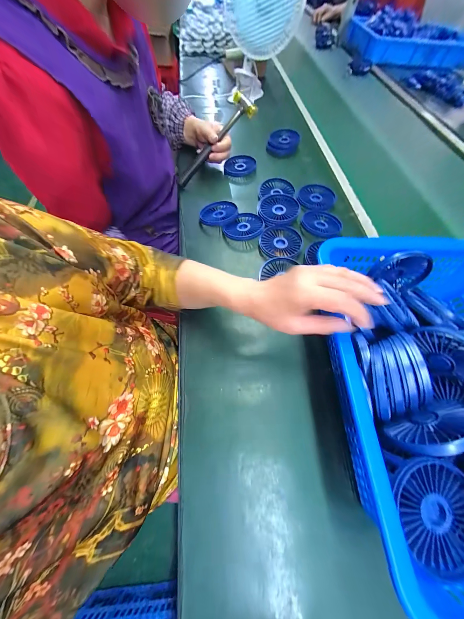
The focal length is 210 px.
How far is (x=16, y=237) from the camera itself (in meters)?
0.155

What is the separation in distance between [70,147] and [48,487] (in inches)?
17.00

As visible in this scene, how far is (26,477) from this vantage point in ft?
0.469

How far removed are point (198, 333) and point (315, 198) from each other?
42.6 cm

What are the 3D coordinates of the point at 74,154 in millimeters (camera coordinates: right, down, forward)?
(-251, -247, 339)

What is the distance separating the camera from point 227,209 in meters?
0.492

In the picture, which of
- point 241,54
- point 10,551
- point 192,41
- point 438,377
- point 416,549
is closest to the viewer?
point 10,551

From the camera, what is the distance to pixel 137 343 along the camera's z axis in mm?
237

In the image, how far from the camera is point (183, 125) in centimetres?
54.8

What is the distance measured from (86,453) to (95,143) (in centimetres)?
43.1

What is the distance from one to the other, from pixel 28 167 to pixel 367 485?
640 mm

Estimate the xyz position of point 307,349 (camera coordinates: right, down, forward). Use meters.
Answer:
(0.119, 0.063, 0.336)

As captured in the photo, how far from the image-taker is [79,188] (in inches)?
15.43

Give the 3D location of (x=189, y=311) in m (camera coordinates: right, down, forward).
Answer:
(-0.072, 0.003, 0.361)

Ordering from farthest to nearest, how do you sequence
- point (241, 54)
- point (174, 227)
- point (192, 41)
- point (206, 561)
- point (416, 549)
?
point (192, 41)
point (241, 54)
point (174, 227)
point (206, 561)
point (416, 549)

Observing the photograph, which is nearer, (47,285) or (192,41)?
(47,285)

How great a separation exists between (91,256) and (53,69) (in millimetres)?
263

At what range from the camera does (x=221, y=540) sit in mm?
244

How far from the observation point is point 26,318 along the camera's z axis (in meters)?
0.151

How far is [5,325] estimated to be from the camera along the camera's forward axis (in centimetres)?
14.4

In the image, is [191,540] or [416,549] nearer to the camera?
[416,549]

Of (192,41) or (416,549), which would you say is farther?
(192,41)

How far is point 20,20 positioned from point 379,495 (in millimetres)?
637
